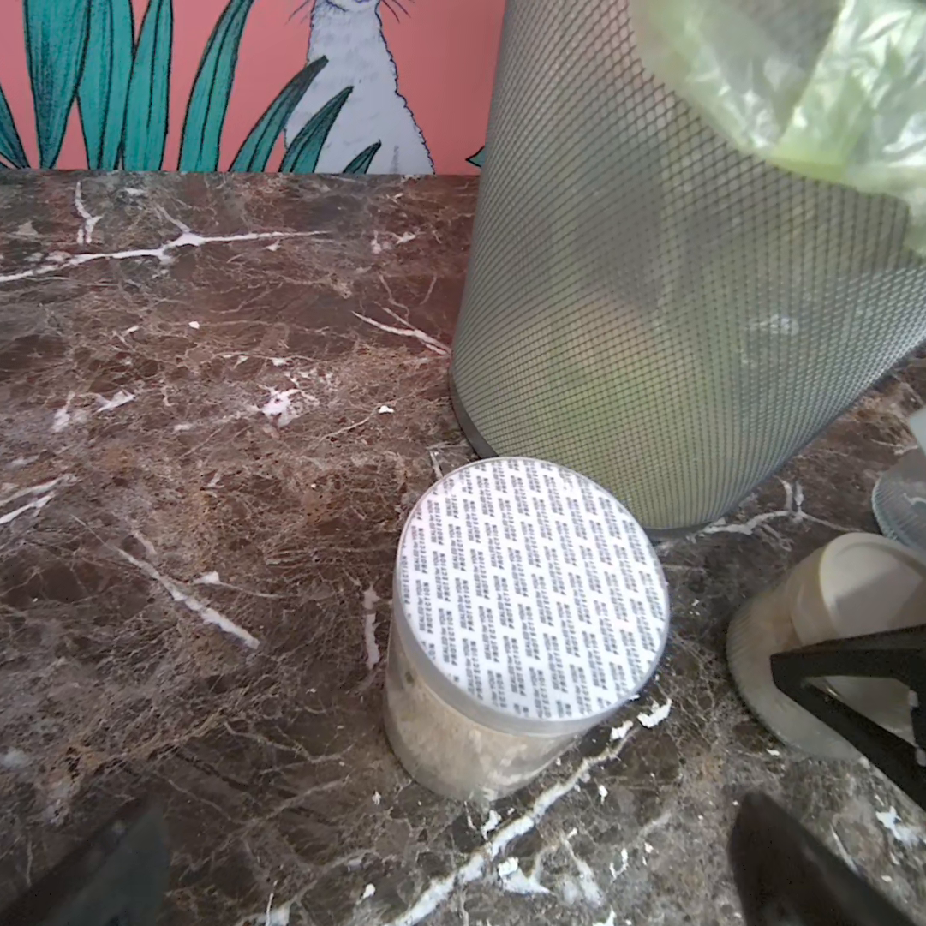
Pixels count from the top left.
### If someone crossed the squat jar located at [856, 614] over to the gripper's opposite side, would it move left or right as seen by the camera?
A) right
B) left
B

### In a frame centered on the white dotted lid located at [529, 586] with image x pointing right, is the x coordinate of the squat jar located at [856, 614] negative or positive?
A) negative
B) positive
B

